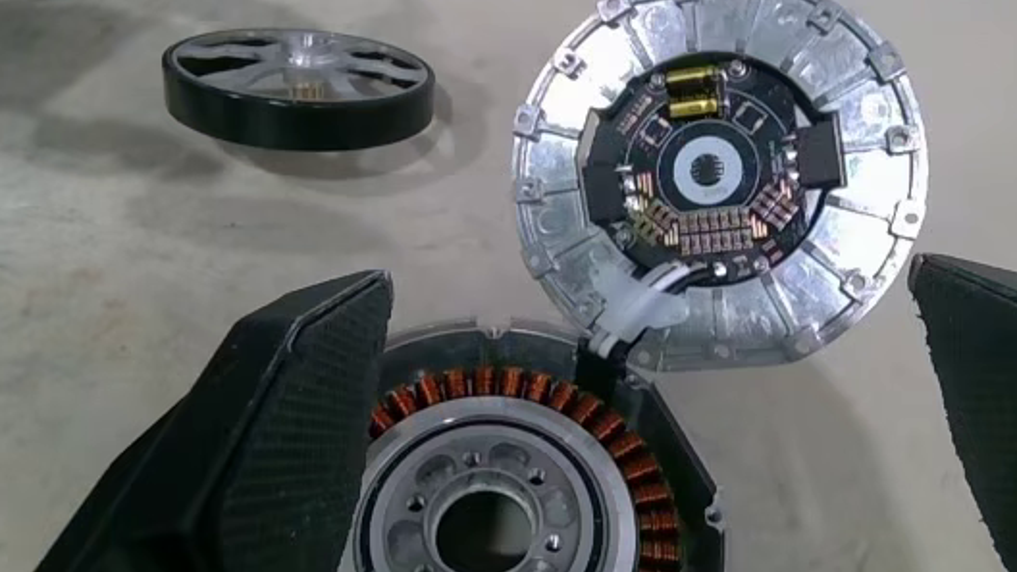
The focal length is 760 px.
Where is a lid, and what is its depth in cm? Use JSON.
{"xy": [719, 189], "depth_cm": 14.0}
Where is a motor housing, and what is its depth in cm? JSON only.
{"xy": [519, 547], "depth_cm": 14.5}
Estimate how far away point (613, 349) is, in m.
0.149
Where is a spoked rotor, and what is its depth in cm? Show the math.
Position in the image: (301, 83)
Endpoints: (164, 89), (434, 89)
Size in the image = 434 - 164 = 270 px
Actual size: about 8.3 cm
Depth = focal length * actual size / size in the image = 760 * 8.3 / 270 = 23.4 cm
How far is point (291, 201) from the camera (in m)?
0.234
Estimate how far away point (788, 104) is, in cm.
13.8
